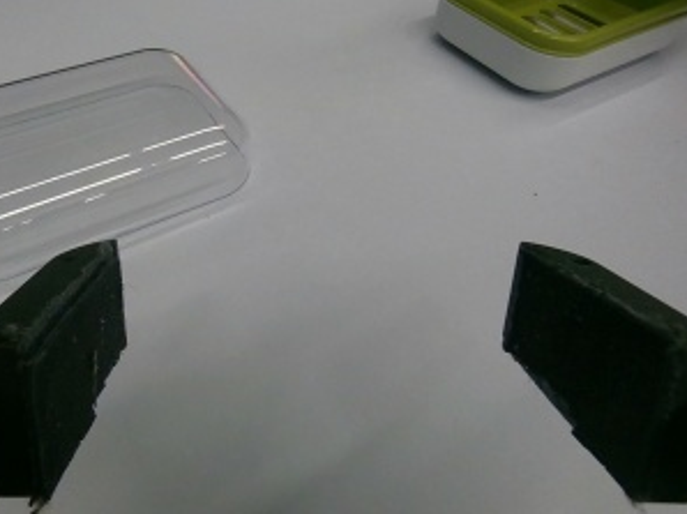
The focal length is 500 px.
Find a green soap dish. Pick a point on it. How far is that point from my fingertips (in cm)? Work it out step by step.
Where the fingertips would meet: pixel (314, 270), depth ≈ 11.4 cm
Green soap dish: pixel (545, 40), depth ≈ 25.0 cm
Ahead = object depth - fingertip depth = 25.0 - 11.4 = 13.6 cm
Right of the fingertips ≈ 12.8 cm
Down from the fingertips ≈ -10.7 cm
Straight-line distance = √(ahead² + right² + down²) = √(13.6² + 12.8² + (-10.7)²) = 21.5 cm
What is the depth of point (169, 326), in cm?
17.8
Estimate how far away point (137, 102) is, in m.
0.25
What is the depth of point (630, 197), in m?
0.23
